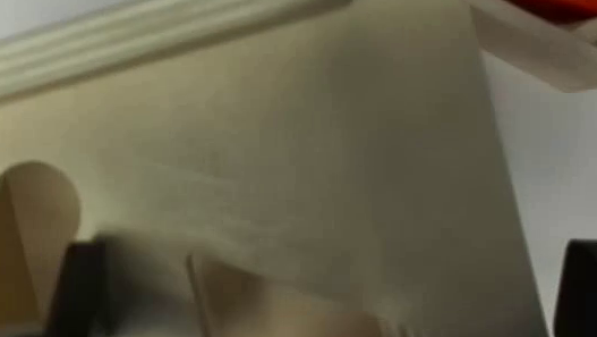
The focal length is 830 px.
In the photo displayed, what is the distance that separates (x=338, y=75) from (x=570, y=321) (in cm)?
6.4

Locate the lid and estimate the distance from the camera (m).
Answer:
[281,74], 0.147 m

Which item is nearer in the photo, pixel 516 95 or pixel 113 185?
pixel 113 185

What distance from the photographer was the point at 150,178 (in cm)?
15.4

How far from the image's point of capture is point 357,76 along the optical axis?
0.145 m

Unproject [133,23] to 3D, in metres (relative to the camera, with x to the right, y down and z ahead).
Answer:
(-0.029, -0.025, 0.142)

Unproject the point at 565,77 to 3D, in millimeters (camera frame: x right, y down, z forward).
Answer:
(76, -26, 257)

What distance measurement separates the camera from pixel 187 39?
143mm

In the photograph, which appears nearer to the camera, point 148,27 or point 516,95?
point 148,27

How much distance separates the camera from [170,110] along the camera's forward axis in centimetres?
15.1

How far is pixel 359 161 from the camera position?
0.147 metres

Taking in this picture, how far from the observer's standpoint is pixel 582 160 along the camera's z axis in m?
0.280

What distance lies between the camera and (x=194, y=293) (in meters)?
0.155

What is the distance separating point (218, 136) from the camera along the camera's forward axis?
0.150m

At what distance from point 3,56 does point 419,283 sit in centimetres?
8.4
